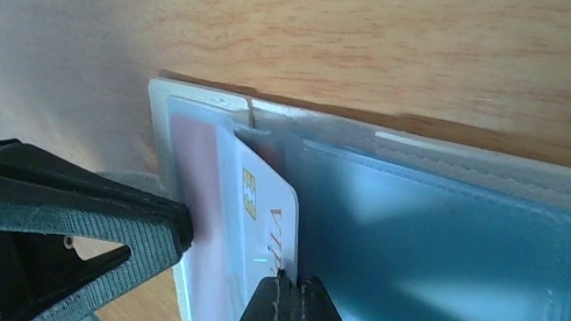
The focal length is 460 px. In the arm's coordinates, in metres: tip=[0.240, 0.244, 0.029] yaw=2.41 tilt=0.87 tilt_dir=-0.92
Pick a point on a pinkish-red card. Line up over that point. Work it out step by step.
Pinkish-red card: at (198, 177)
Spot straight below the gripper: (350, 268)
Gap right in the image ≈ -0.064 m
Gap up in the image ≈ 0.004 m
Image right, in the arm's axes = (cos(yaw), sin(yaw)) = (cos(2.41), sin(2.41)) = (-0.744, 0.668)
Image up, in the arm's axes = (-sin(yaw), cos(yaw)) = (-0.668, -0.744)
Move = gap right × image right + gap up × image up = -0.064 × (-0.744, 0.668) + 0.004 × (-0.668, -0.744) = (0.045, -0.046) m
Target = tip + move = (0.240, 0.244) + (0.045, -0.046) = (0.285, 0.198) m
Length of the move = √(0.045² + (-0.046)²) = 0.064 m
Lined up before the move (within 0.02 m)? 0.064 ≥ 0.02, so no
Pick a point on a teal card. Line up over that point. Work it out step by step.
Teal card: at (443, 269)
Spot straight below the gripper: (350, 268)
Gap right in the image ≈ 0.023 m
Gap up in the image ≈ 0.011 m
Image right, in the arm's axes = (cos(yaw), sin(yaw)) = (cos(2.41), sin(2.41)) = (-0.744, 0.668)
Image up, in the arm's axes = (-sin(yaw), cos(yaw)) = (-0.668, -0.744)
Move = gap right × image right + gap up × image up = 0.023 × (-0.744, 0.668) + 0.011 × (-0.668, -0.744) = (-0.024, 0.007) m
Target = tip + move = (0.240, 0.244) + (-0.024, 0.007) = (0.216, 0.251) m
Length of the move = √((-0.024)² + 0.007²) = 0.025 m
Lined up before the move (within 0.02 m)? 0.025 ≥ 0.02, so no
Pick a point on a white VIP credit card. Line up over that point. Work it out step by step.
White VIP credit card: at (264, 199)
Spot straight below the gripper: (350, 268)
Gap right in the image ≈ -0.023 m
Gap up in the image ≈ 0.012 m
Image right, in the arm's axes = (cos(yaw), sin(yaw)) = (cos(2.41), sin(2.41)) = (-0.744, 0.668)
Image up, in the arm's axes = (-sin(yaw), cos(yaw)) = (-0.668, -0.744)
Move = gap right × image right + gap up × image up = -0.023 × (-0.744, 0.668) + 0.012 × (-0.668, -0.744) = (0.009, -0.024) m
Target = tip + move = (0.240, 0.244) + (0.009, -0.024) = (0.249, 0.220) m
Length of the move = √(0.009² + (-0.024)²) = 0.026 m
Lined up before the move (within 0.02 m)? 0.026 ≥ 0.02, so no
